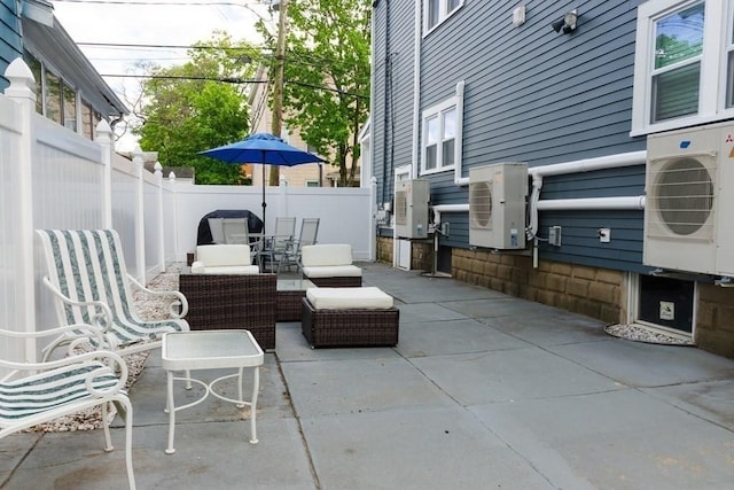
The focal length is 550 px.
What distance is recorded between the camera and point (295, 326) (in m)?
5.25

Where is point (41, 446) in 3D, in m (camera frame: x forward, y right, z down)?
(2.51, -1.47, 0.91)

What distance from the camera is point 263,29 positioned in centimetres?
1856

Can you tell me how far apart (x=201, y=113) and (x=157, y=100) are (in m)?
8.95

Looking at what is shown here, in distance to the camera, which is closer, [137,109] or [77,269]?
[77,269]

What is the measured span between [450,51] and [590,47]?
3.67 m

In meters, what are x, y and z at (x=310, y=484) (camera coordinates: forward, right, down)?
(2.21, -0.23, 0.95)

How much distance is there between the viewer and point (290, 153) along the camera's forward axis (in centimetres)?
878

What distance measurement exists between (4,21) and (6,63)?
41 cm

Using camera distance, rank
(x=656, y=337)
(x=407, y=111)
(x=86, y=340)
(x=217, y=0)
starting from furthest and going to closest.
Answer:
(x=217, y=0)
(x=407, y=111)
(x=656, y=337)
(x=86, y=340)

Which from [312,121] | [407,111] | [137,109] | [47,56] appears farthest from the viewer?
[137,109]

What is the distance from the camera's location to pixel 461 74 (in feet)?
28.0

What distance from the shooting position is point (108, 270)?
11.7 feet

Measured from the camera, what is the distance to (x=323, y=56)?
19672 millimetres

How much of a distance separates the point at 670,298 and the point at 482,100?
4.17m

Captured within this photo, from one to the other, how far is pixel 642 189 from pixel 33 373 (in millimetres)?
4812

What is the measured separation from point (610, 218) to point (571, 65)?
1768mm

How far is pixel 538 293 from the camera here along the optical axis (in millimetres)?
6543

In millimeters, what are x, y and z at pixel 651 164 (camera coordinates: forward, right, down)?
(4066, 2092, -589)

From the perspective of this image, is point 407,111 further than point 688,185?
Yes

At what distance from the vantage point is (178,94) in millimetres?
31469

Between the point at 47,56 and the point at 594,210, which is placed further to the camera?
the point at 47,56

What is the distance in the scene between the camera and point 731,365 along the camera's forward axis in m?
3.88
